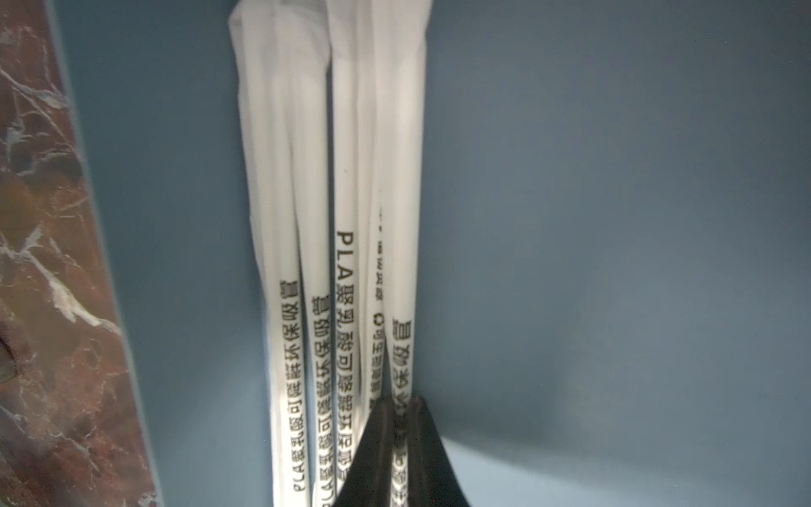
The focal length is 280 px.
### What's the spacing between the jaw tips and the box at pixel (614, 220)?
3.2 in

